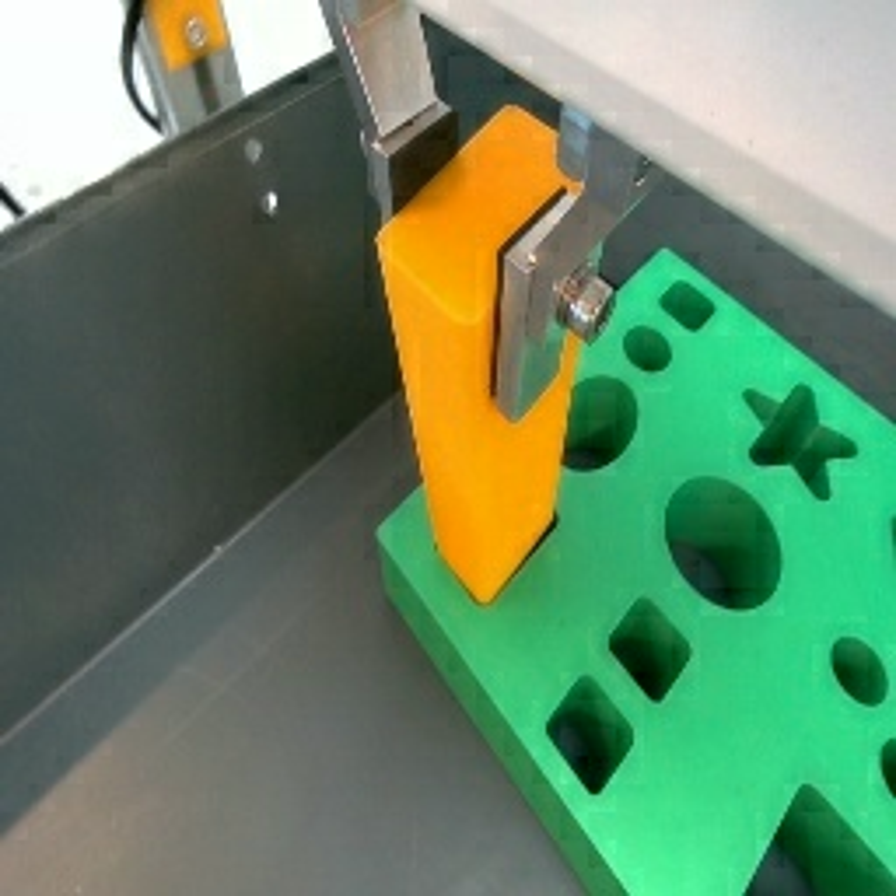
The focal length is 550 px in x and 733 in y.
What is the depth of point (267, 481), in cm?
31.4
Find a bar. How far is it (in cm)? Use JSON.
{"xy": [477, 355], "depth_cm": 12.3}
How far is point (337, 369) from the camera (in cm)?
32.0
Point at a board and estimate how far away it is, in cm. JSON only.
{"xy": [698, 600], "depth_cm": 24.0}
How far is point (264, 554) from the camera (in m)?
0.31
